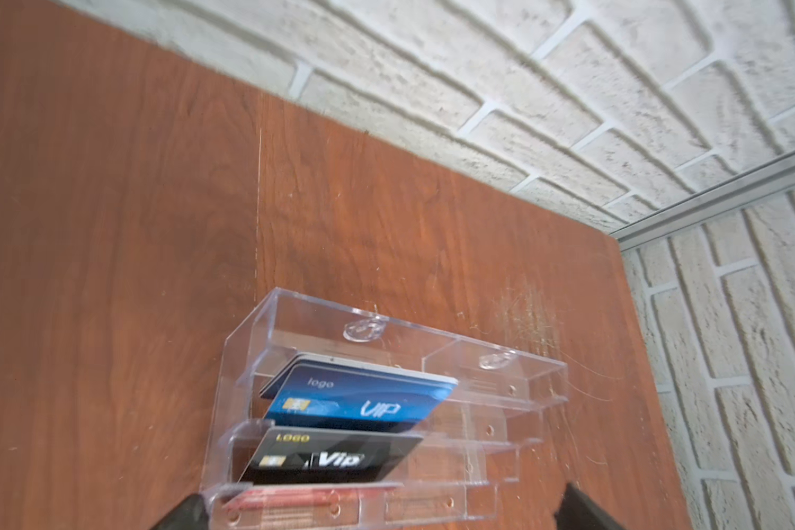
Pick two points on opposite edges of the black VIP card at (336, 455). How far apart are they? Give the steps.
Physical size: about 8.4 cm
Edges: (253, 455), (407, 455)
Size in pixels = 407 - 253 = 154 px
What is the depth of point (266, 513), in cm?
20.9
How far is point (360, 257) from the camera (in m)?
0.301
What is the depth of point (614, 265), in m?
0.576
